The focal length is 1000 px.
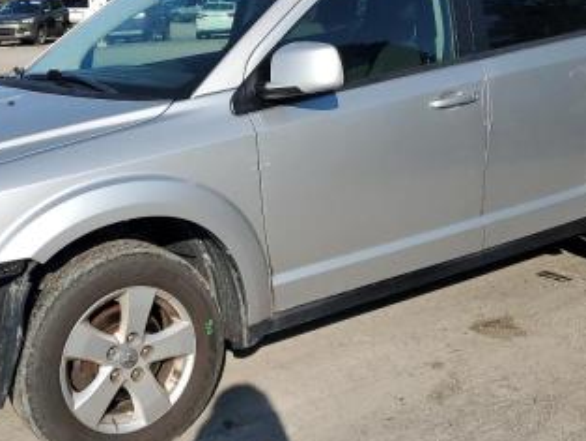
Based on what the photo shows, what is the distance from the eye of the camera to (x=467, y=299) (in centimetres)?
524

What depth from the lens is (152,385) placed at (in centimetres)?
367

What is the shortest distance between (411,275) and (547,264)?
63.6 inches

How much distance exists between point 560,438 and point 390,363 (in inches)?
35.3

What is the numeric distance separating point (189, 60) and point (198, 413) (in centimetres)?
141

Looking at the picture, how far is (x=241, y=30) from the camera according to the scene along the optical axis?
399 cm

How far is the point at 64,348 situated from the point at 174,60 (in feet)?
4.43

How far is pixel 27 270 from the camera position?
3.35 m

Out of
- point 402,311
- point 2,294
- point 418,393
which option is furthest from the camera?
point 402,311

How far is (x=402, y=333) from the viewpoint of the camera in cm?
479

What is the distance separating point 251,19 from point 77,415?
168 centimetres

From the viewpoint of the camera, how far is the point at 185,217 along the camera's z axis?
365 centimetres

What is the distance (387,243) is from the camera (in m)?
4.31

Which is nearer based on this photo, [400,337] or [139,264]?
[139,264]

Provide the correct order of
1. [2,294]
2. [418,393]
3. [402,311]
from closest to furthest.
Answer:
[2,294]
[418,393]
[402,311]

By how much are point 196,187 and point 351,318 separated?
1.61 metres

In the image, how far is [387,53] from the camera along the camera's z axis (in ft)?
14.1

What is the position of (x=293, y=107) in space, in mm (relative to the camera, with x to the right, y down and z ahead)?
(3, -447, 3951)

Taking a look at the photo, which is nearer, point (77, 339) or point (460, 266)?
point (77, 339)

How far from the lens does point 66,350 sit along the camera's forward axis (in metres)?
3.46

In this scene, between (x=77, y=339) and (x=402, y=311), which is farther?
(x=402, y=311)

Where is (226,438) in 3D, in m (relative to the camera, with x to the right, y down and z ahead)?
(-0.25, 0.83, 3.84)

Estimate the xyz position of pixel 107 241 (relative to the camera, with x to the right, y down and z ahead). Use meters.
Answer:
(-0.68, 0.08, 3.66)
